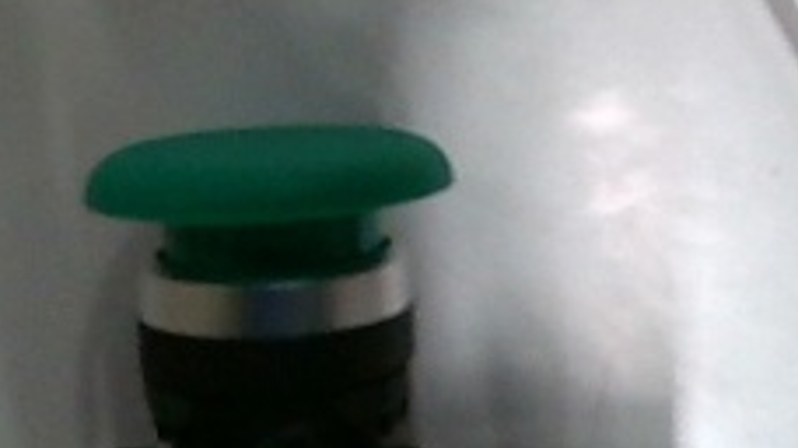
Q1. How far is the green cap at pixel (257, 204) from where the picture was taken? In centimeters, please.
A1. Its depth is about 14.0cm.

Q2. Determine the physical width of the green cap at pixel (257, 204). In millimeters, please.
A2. Close to 16mm.

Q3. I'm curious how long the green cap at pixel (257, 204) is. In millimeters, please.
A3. Looks like 32mm.

